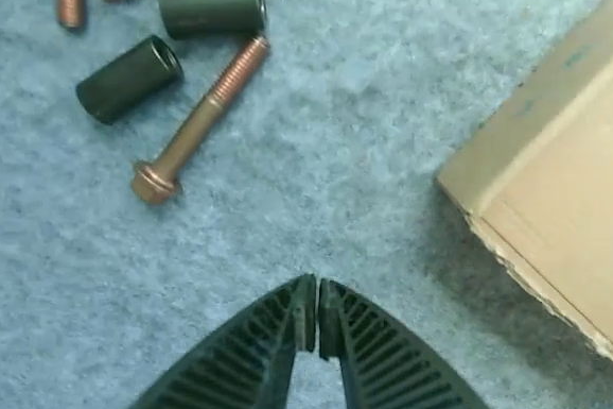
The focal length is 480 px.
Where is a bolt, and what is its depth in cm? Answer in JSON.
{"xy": [155, 181], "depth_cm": 18.2}
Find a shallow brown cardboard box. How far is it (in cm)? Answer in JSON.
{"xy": [565, 183], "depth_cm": 19.8}
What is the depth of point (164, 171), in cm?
18.3
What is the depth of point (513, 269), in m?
0.15
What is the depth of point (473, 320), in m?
0.21
